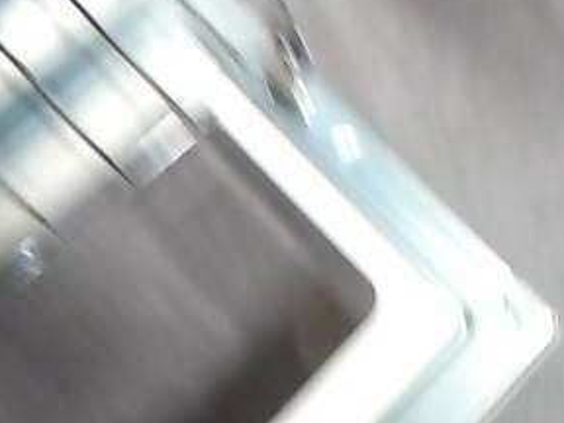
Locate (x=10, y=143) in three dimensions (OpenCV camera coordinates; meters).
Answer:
(-0.090, -0.023, 0.290)

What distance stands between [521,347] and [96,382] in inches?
5.14

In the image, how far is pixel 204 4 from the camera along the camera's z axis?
327 mm

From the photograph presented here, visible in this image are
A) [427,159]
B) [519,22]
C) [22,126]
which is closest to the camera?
[22,126]

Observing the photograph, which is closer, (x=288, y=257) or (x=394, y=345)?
(x=394, y=345)

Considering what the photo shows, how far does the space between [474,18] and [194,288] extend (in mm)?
157

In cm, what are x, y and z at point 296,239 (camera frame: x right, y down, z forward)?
(0.5, 1.0, 30.9)

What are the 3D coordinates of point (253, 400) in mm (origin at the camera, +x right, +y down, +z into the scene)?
(-9, 62, 287)

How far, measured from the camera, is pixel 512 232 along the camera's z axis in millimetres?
333

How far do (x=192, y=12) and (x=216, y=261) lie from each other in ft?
0.304

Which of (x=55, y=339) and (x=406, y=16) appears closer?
(x=55, y=339)

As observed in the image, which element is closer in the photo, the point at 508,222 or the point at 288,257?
the point at 288,257

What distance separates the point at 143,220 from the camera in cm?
29.5

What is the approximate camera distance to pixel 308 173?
1.045ft

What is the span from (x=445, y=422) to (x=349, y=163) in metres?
0.104

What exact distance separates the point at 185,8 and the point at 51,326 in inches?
4.92

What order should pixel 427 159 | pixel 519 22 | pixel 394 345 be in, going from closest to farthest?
pixel 394 345
pixel 427 159
pixel 519 22

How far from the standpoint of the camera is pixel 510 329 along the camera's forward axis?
0.899 ft

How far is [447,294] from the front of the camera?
27.7cm

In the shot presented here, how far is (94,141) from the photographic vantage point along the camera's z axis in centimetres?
29.9

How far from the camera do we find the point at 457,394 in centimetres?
26.3

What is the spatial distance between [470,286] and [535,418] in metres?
0.064

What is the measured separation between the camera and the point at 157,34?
317 millimetres
